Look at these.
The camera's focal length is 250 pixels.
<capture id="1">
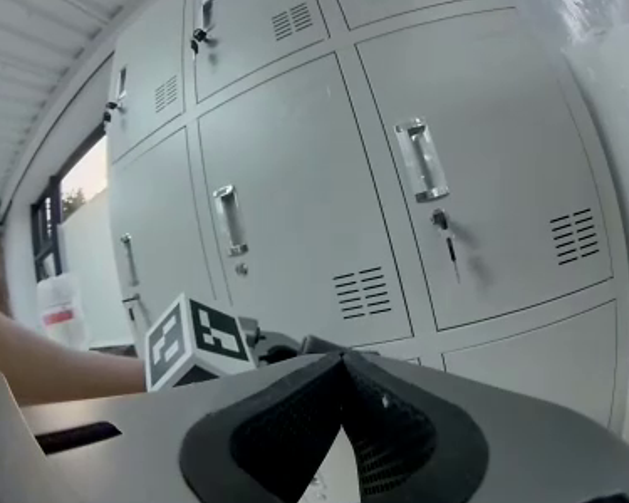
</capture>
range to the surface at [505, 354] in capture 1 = 10 in
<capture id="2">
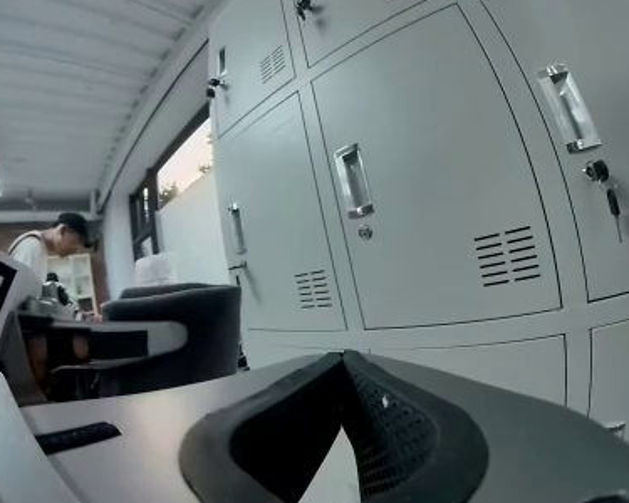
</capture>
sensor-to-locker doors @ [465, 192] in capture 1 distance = 11 in
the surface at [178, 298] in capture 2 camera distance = 8 in
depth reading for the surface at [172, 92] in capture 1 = 17 in
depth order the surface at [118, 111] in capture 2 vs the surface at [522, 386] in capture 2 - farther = The surface at [118, 111] in capture 2
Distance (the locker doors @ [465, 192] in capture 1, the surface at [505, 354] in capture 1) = 9 in
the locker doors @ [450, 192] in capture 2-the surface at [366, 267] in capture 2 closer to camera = The locker doors @ [450, 192] in capture 2
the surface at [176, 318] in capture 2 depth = 7 in
